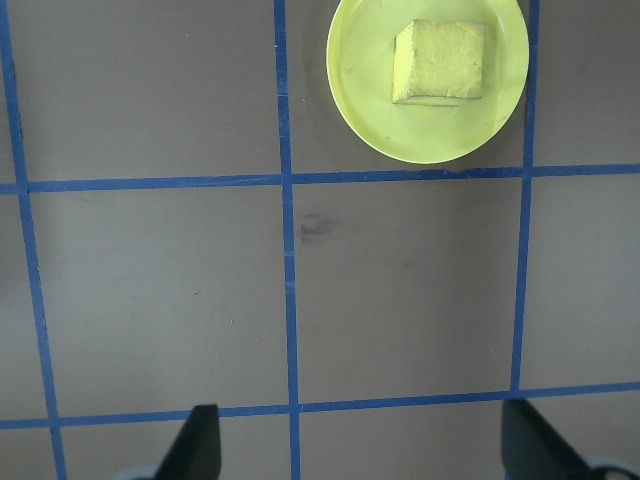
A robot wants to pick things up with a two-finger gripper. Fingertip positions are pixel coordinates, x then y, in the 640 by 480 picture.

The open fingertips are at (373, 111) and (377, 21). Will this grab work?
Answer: No

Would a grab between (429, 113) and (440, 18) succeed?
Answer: Yes

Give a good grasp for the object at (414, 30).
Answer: [[428, 120], [438, 12]]

